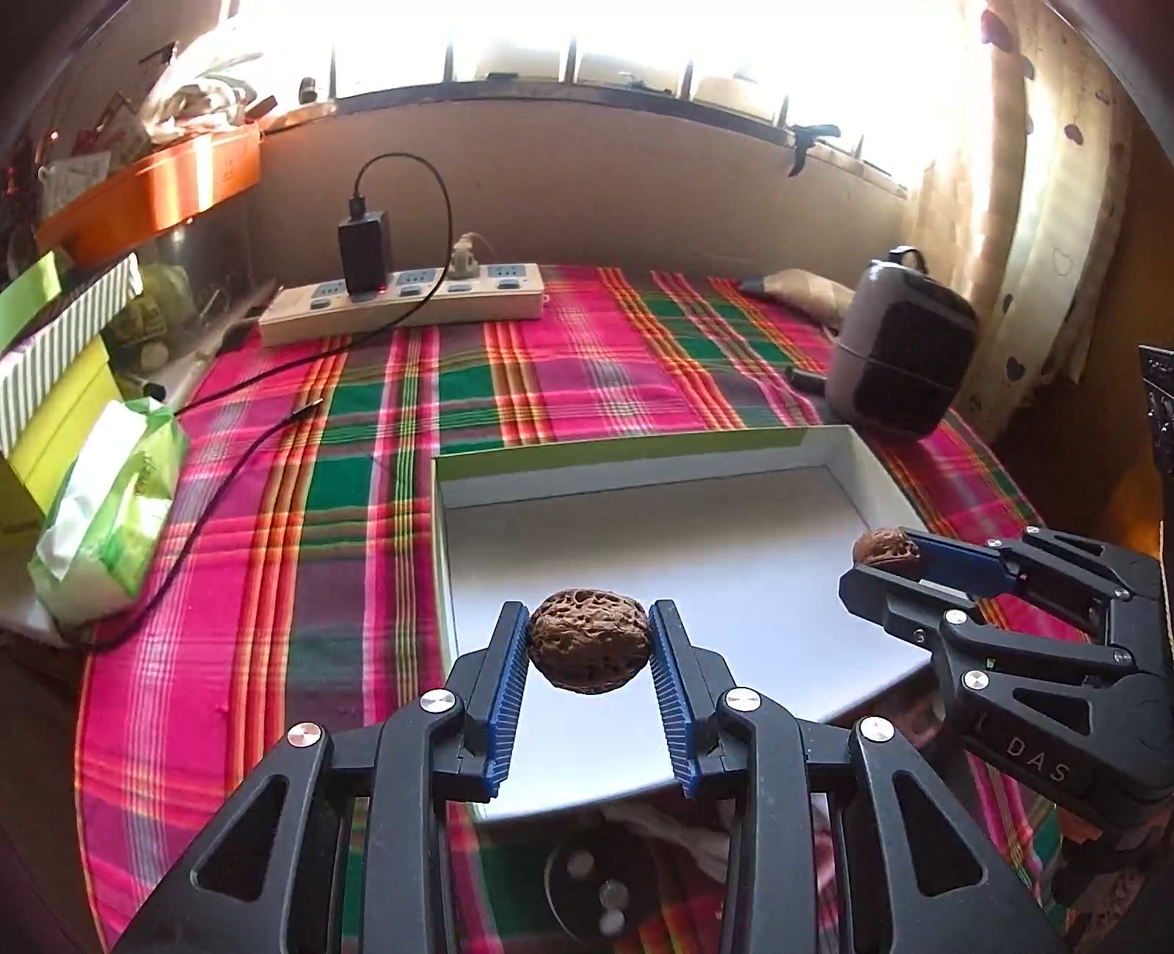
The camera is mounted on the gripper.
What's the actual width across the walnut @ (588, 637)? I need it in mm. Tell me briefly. Measured across, the walnut @ (588, 637) comes to 29 mm.
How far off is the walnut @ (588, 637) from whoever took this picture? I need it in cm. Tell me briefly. Measured from the camera, the walnut @ (588, 637) is 10.1 cm away.
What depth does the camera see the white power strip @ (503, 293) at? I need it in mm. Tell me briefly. The distance from the camera to the white power strip @ (503, 293) is 334 mm.
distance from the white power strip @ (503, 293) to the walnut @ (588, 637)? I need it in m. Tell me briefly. The walnut @ (588, 637) lies at a distance from the white power strip @ (503, 293) of about 0.313 m.
